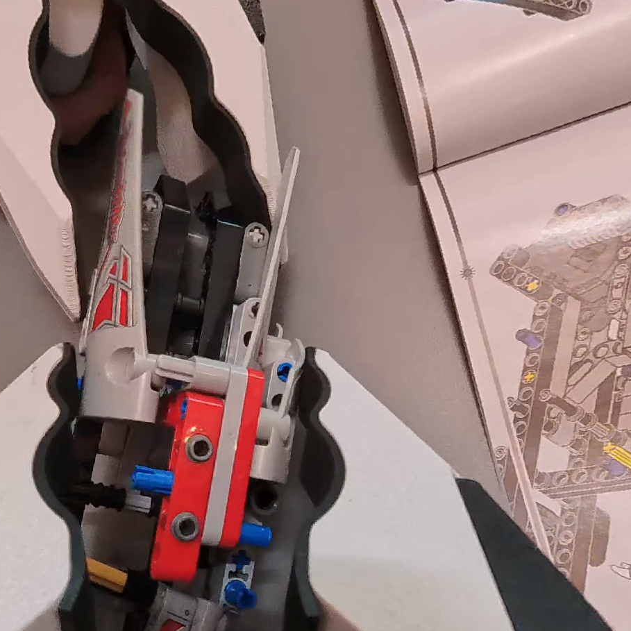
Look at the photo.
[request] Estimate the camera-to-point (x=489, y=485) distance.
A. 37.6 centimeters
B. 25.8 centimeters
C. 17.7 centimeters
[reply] C
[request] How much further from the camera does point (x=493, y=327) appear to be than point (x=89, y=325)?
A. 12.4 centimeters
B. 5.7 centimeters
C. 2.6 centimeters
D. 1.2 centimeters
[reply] B
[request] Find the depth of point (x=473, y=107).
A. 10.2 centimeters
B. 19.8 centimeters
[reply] B
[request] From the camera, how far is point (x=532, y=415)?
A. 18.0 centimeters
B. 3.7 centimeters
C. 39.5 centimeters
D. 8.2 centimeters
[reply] A
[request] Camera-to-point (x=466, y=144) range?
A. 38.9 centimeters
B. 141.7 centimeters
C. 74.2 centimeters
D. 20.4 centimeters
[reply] D
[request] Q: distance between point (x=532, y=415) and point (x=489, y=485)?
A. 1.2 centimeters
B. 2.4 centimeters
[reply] B
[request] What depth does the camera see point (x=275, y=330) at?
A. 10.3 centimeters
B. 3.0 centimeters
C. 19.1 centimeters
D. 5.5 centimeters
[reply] C
